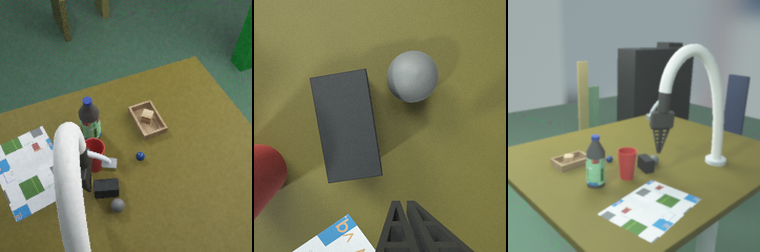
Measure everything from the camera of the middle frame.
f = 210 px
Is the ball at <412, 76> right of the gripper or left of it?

right

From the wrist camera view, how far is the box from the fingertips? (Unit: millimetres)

66 mm

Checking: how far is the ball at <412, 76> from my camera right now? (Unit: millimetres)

160 mm

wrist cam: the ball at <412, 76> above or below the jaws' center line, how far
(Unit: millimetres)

78 mm up

